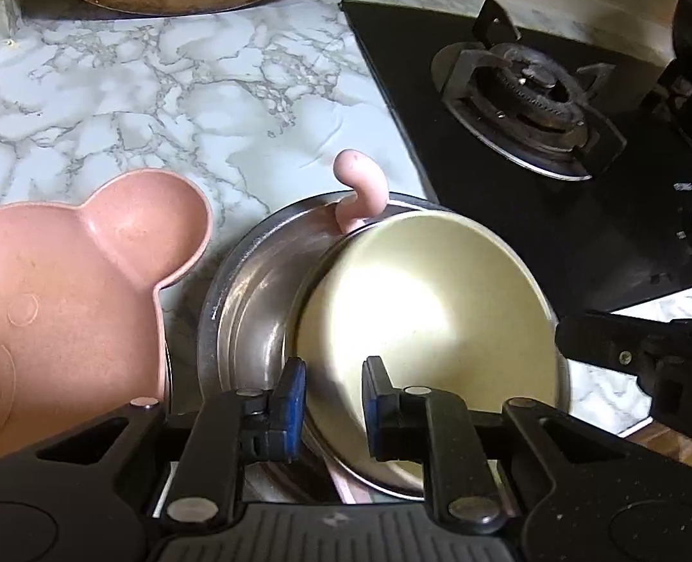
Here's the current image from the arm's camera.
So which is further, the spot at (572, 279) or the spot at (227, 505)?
the spot at (572, 279)
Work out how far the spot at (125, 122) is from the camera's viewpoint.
32.8 cm
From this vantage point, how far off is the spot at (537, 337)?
19.6 cm
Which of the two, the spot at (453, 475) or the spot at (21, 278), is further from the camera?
the spot at (21, 278)
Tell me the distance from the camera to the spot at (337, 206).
24.7 cm
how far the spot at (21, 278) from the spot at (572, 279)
37.5 cm
